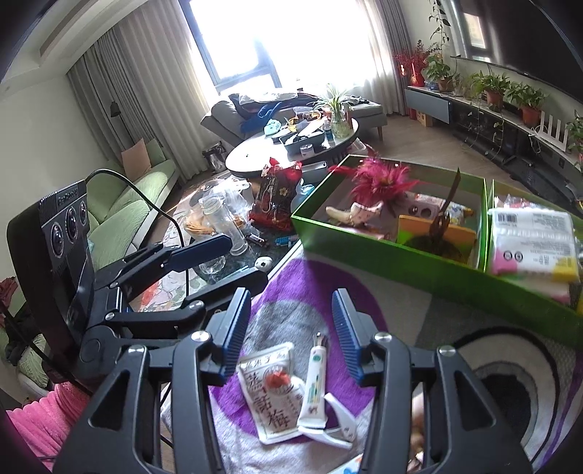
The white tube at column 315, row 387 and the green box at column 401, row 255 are 173 millimetres apart.
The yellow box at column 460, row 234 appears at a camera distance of 196 millimetres.
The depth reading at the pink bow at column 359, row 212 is 282 millimetres.
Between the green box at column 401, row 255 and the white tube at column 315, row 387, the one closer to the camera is the white tube.
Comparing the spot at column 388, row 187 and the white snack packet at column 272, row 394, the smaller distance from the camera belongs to the white snack packet at column 272, row 394.
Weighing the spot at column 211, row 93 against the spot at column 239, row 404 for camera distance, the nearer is the spot at column 239, row 404.
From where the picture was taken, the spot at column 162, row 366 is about 62 millimetres away.
